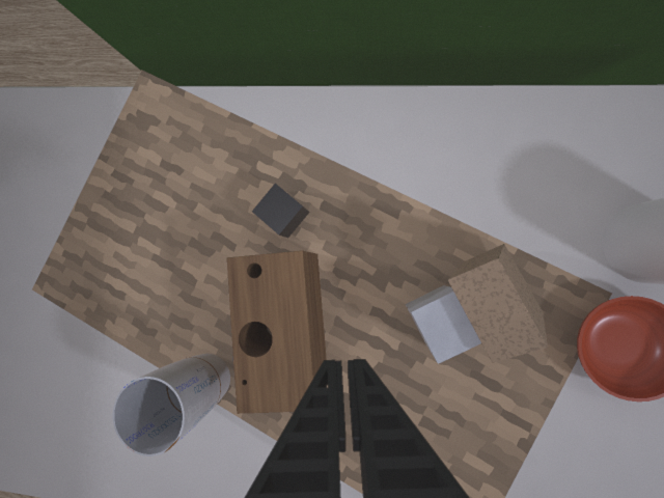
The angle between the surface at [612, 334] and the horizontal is 0 deg.
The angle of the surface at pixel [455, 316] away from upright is 90 deg.
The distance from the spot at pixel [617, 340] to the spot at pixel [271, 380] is 33.5 cm.
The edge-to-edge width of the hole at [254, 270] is 1.4 cm.
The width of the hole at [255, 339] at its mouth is 3.2 cm.
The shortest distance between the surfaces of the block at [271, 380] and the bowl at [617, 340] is 24.3 cm.
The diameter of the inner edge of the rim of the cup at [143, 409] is 6.2 cm.
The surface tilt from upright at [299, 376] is 90 deg.
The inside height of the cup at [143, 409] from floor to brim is 9.8 cm.
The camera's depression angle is 82 deg.
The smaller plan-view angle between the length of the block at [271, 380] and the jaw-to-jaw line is 87 deg.
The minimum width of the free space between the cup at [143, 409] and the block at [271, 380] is 3.5 cm.
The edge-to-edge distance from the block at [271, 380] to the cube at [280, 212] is 2.1 cm.
